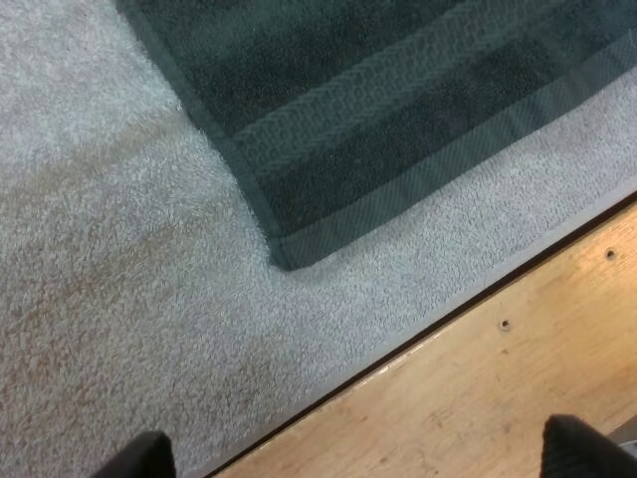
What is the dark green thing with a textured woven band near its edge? It's a towel.
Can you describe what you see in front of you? A dark green towel lies on top of a larger pale grey, fluffy towel or mat. Beside them, past a dark gap, is a light wooden surface with a couple of small screws or holes in it. Two dark, blurry shapes, probably your gripper's fingers, poke in at the bottom edge.
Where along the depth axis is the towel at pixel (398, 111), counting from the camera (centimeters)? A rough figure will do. That's 30 cm.
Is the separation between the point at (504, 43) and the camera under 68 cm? yes
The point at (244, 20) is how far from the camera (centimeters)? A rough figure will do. Roughly 28 cm from the viewpoint.
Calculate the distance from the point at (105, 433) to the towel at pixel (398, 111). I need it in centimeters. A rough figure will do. Roughly 21 cm in a straight line.
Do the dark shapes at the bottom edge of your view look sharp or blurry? Blurry
